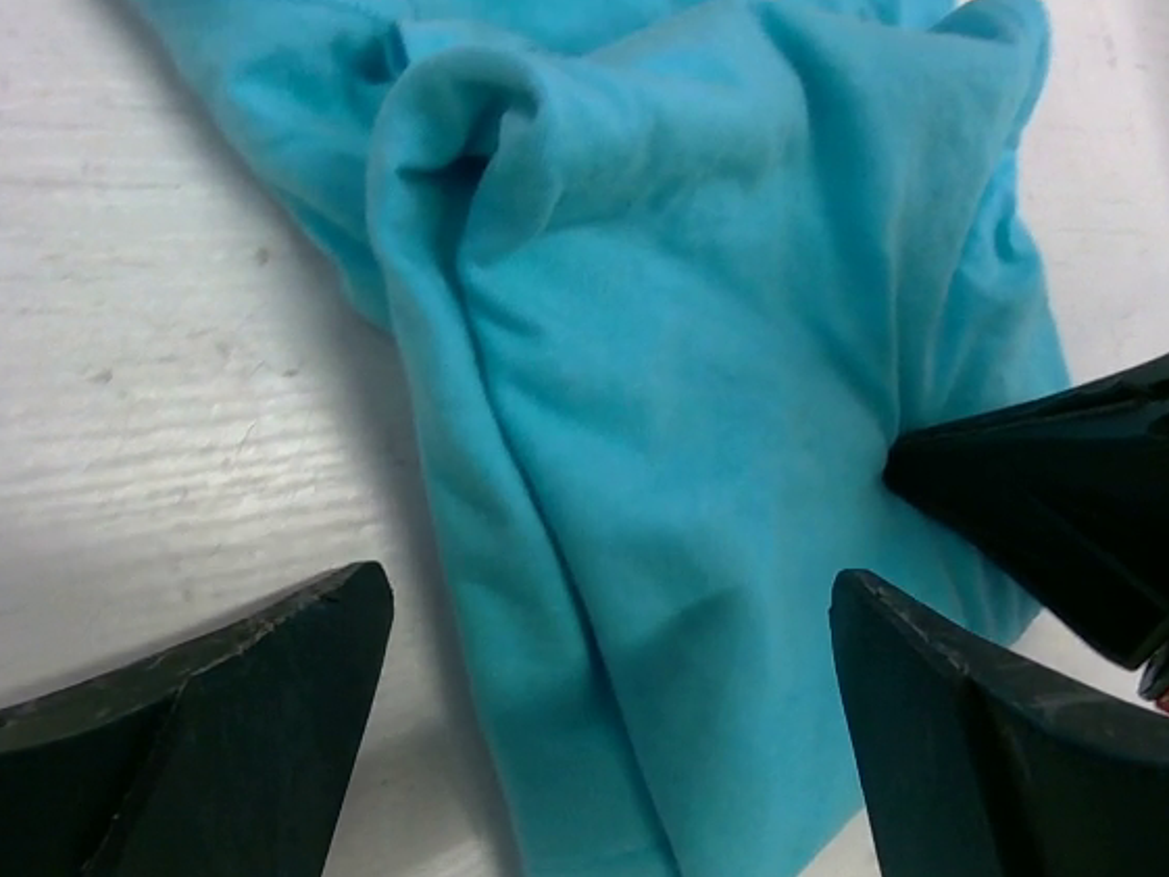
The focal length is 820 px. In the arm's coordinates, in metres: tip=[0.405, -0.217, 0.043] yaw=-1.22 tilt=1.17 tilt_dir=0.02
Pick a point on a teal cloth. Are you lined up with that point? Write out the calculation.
Teal cloth: at (682, 244)
Spot straight below the gripper: (589, 586)
Gap right in the picture: about 0.017 m
Gap up in the picture: about 0.070 m
Picture right, in the arm's axes = (cos(yaw), sin(yaw)) = (cos(-1.22), sin(-1.22)) = (0.344, -0.939)
Picture up, in the arm's axes = (-sin(yaw), cos(yaw)) = (0.939, 0.344)
Move = gap right * picture right + gap up * picture up = 0.017 * (0.344, -0.939) + 0.070 * (0.939, 0.344) = (0.072, 0.008) m
Target = tip + move = (0.405, -0.217) + (0.072, 0.008) = (0.477, -0.209) m
Length of the move = sqrt(0.072^2 + 0.008^2) = 0.072 m
Lined up (within 0.02 m)? 0.072 >= 0.02, so no
